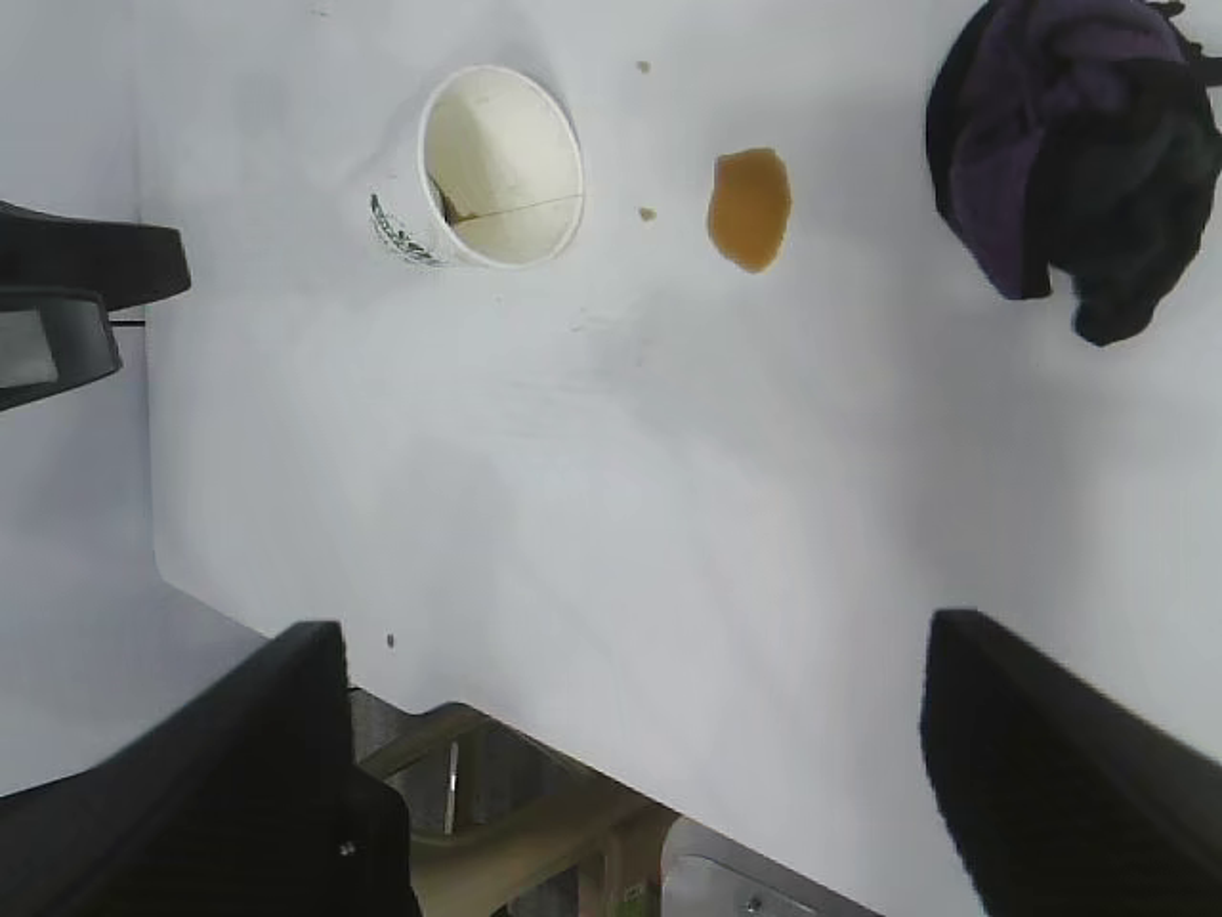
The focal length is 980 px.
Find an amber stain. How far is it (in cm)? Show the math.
Pixel: (749, 209)
Endpoints: (740, 266), (760, 150)
Apparent size = √((760 - 740)² + (266 - 150)²) = 118 px
Real size ≈ 4.6 cm
Distance = focal length × real size / apparent size = 980 × 4.6 / 118 = 38.2 cm
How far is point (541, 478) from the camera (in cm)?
47.5
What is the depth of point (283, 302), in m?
0.626
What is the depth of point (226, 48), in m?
0.666
